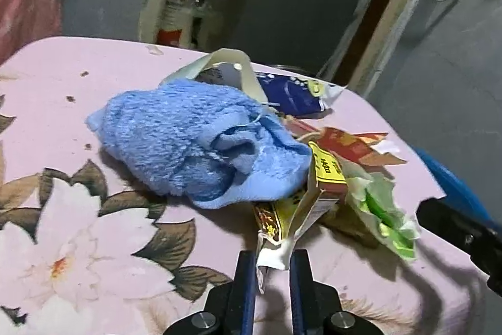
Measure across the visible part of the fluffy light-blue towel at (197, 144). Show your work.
Actual size ≈ 6.1 cm
Endpoints: (180, 197), (217, 85)
Size in pixels = √((217 - 180)² + (197 - 85)²) = 118 px
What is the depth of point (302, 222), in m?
0.139
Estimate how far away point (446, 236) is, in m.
0.152
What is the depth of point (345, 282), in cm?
16.0
